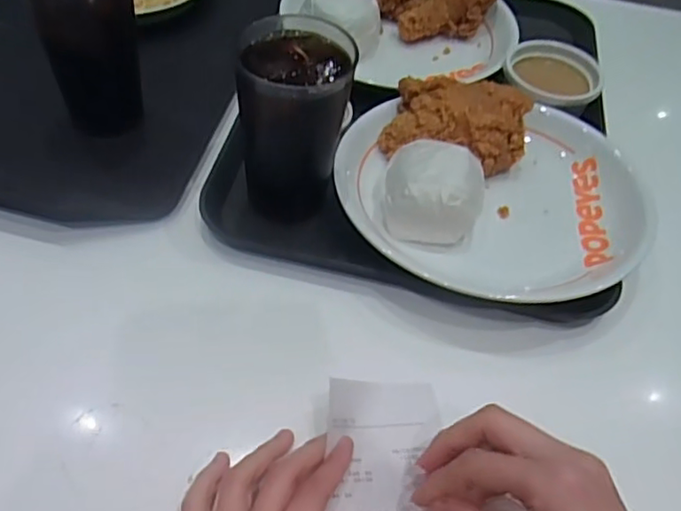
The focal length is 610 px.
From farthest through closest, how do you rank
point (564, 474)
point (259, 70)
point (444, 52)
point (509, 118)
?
1. point (444, 52)
2. point (509, 118)
3. point (259, 70)
4. point (564, 474)

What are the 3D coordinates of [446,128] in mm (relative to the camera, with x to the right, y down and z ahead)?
(78, -95, 460)

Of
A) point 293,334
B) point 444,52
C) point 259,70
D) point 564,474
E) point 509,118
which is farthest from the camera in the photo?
point 444,52

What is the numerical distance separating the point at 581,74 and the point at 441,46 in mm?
128

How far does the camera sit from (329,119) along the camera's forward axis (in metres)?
0.39

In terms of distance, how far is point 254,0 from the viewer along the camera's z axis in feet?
2.05

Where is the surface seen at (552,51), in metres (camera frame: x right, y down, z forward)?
(0.180, -0.173, 0.536)

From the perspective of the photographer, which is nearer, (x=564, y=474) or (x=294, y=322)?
(x=564, y=474)

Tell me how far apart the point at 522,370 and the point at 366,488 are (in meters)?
0.13

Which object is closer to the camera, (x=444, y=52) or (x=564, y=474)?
(x=564, y=474)

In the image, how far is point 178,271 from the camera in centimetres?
41.7

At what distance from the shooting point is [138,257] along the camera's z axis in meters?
0.42

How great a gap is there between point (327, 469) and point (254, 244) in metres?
0.17

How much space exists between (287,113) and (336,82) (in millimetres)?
35

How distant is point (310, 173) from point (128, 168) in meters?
0.15

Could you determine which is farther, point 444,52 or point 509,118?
point 444,52

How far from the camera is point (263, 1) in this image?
2.038ft

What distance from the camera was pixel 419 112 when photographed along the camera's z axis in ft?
1.55

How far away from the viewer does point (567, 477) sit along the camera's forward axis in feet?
0.90

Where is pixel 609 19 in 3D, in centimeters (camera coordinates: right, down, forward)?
(26.0, -23.0, 61.7)

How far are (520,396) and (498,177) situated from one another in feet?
0.57

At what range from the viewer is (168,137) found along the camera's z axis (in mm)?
493

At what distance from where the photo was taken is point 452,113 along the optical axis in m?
0.46
